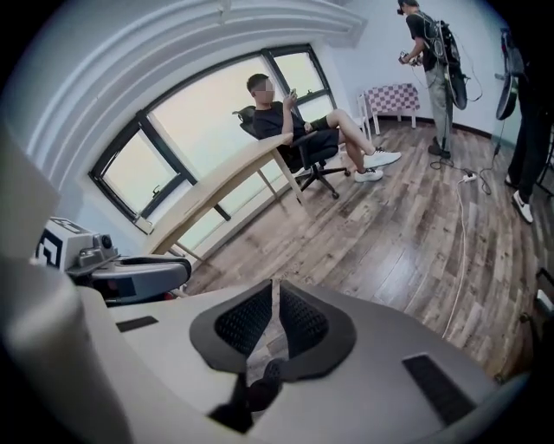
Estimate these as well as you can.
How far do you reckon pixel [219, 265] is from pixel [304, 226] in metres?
0.99
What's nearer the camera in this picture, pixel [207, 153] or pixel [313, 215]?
pixel [313, 215]
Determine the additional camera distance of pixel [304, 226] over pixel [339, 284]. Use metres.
0.45
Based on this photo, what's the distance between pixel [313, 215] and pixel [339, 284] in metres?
0.60
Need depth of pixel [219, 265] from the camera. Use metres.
1.30
